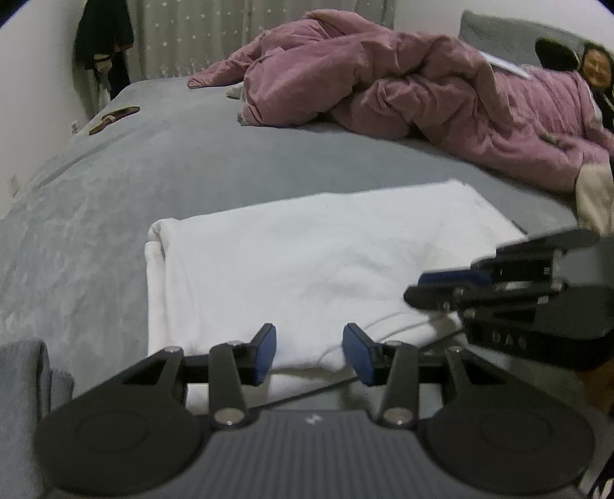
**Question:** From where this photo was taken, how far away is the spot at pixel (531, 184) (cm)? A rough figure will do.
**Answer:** 39 cm

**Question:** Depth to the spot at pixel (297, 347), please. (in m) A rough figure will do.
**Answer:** 0.15 m

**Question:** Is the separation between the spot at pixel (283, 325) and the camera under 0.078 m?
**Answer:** No

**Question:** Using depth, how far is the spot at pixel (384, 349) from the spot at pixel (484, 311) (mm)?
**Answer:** 63 mm

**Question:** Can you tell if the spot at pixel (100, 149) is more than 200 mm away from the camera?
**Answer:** Yes

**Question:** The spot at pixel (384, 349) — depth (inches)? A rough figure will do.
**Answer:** 4 in

